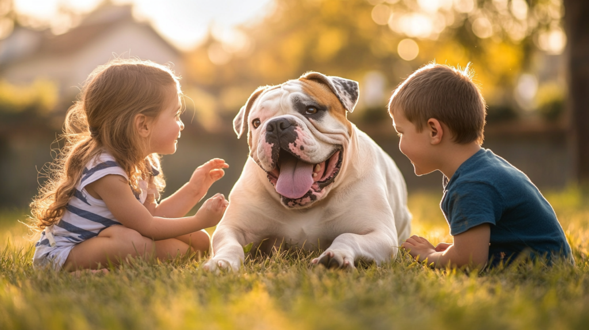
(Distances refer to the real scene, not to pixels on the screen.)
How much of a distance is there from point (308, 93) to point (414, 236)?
1.18 metres

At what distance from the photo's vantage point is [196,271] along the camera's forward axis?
2492mm

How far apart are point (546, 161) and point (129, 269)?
40.3 ft

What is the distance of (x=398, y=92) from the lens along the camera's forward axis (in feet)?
10.2

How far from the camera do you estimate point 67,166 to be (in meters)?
3.16

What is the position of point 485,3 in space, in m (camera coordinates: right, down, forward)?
(3.84, -3.25, 10.06)

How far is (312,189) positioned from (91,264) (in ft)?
4.60

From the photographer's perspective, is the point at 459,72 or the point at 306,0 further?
the point at 306,0

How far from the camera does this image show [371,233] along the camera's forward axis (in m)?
3.09

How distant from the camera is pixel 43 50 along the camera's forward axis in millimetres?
28062

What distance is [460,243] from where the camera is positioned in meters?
2.64

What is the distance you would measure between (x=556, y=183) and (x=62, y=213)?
12.3 m

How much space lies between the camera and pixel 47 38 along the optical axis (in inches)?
1179

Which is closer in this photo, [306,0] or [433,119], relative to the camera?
[433,119]

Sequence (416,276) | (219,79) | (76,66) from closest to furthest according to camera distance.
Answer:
(416,276), (76,66), (219,79)

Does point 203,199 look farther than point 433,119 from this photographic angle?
Yes

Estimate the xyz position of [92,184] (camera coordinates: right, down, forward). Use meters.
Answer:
(-1.21, 0.12, 3.01)

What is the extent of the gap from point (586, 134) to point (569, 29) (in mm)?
2055

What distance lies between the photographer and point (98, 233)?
306cm

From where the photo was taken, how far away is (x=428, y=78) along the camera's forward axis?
2.96 meters

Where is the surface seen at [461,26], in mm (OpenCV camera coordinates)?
(3568, -2954, 10695)

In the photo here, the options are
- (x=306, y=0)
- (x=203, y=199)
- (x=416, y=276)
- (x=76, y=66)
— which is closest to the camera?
(x=416, y=276)

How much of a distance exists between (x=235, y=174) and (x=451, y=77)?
999 centimetres
